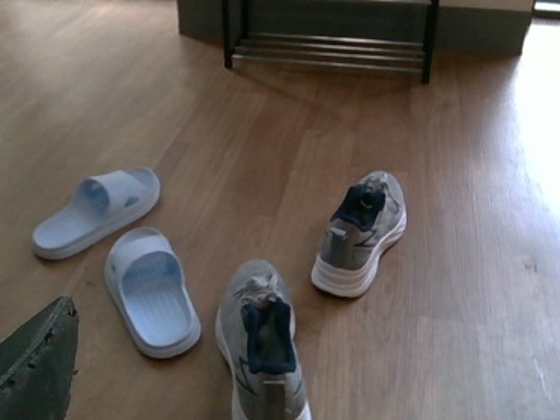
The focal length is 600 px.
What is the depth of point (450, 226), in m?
0.956
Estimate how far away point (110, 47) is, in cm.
167.7
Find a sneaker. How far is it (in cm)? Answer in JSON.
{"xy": [255, 315], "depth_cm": 62.2}
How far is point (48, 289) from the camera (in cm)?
85.1
